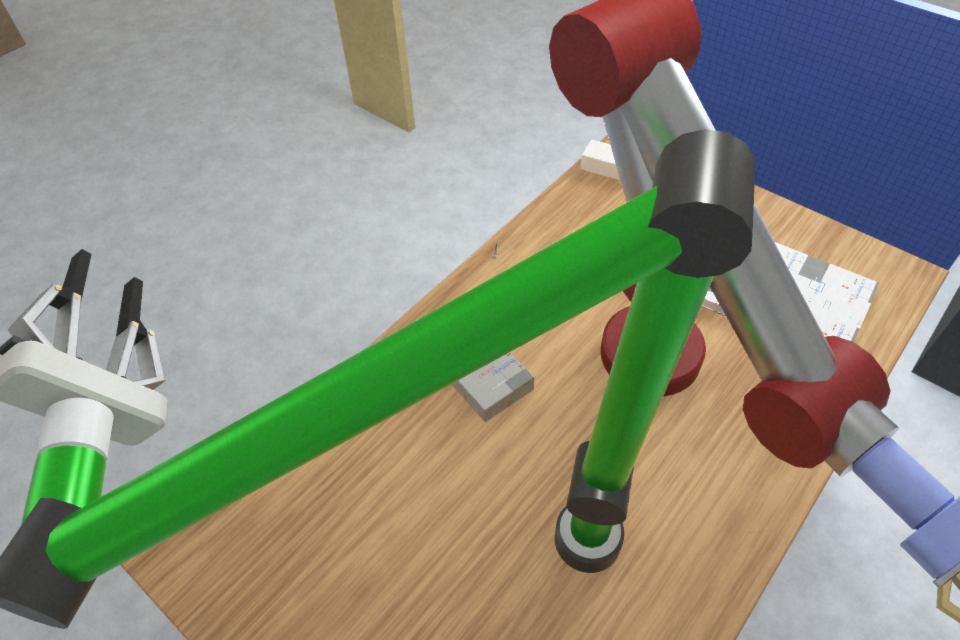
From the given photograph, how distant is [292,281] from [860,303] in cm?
159.0

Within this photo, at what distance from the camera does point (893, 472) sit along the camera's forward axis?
677 mm

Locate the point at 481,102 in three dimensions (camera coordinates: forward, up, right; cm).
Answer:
(266.1, 80.4, 0.6)

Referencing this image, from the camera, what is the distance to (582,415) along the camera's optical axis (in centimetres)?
87.3

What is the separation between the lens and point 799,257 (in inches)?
39.43

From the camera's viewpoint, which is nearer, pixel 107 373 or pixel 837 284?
pixel 107 373

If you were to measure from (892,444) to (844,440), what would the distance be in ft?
0.15

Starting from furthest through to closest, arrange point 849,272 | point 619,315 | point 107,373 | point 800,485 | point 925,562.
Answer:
point 849,272 > point 619,315 > point 800,485 > point 925,562 > point 107,373

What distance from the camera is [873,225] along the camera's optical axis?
50.29 inches

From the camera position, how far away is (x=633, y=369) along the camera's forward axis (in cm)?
48.7

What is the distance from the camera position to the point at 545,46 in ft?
9.46

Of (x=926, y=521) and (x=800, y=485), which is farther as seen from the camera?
(x=800, y=485)

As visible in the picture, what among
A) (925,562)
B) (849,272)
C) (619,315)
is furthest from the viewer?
(849,272)

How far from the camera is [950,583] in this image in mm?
638

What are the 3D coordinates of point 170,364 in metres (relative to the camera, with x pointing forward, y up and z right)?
(1.955, -0.121, -0.841)

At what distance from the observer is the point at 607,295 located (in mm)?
388

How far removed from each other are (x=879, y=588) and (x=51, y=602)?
1.63 meters

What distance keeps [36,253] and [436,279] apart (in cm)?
125.7

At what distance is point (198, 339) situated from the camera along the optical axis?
2006mm

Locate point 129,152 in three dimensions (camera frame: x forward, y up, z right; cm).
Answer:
(253.4, 59.0, -123.5)

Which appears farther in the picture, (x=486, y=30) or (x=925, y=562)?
(x=486, y=30)

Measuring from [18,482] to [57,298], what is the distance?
151.0 cm

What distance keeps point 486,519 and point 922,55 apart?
0.92 metres
